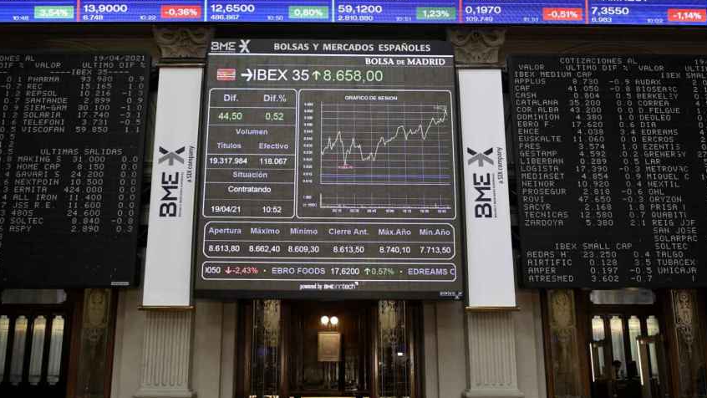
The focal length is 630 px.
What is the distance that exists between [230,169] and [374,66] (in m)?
2.51

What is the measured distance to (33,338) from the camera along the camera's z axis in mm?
9164

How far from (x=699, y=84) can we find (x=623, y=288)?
315cm

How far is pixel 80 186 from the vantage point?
8.43 metres

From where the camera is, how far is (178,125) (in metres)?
8.89

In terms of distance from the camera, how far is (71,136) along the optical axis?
8.61 meters

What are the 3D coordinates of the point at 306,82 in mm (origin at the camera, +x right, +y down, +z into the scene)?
(-665, -1637, 8877)

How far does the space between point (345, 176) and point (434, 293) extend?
1.93 meters

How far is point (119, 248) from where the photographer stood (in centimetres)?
829

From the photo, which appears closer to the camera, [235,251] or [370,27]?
[235,251]

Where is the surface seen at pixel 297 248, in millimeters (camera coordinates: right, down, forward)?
(-723, 645, 8218)

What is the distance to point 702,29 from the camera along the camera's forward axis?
1000cm

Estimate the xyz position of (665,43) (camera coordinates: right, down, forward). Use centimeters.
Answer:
(491, -244, 1015)

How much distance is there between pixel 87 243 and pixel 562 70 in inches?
276

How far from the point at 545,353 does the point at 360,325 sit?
2.75 metres

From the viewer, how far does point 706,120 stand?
9019 millimetres

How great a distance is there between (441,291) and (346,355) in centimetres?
248

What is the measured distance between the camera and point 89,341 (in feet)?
29.8

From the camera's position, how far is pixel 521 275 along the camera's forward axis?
28.0 ft
